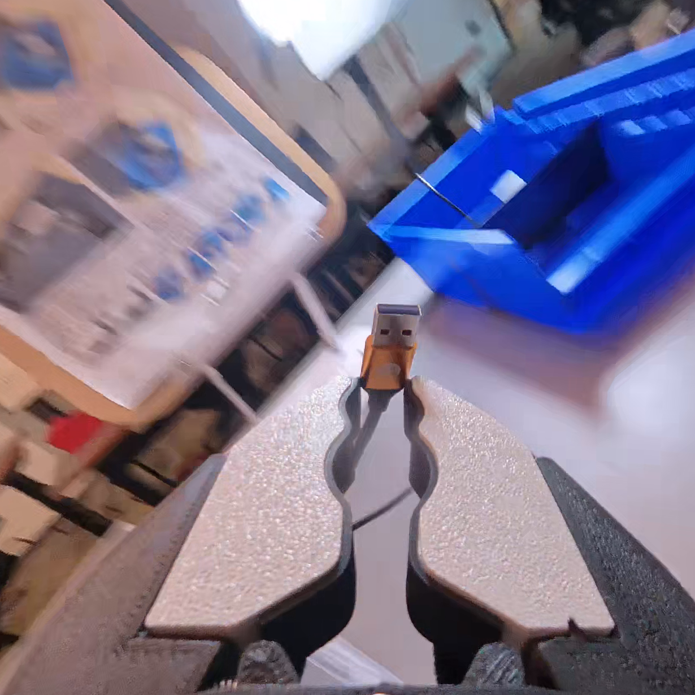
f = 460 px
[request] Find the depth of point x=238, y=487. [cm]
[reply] I'd say 8.5 cm.
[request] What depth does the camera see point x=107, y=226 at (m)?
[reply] That's 0.445 m.
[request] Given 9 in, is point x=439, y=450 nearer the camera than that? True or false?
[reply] True
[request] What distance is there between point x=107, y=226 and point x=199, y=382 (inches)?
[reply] I'd say 50.5 in.
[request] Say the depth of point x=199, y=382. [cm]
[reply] 166.6 cm.
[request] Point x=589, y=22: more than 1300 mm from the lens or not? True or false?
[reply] True
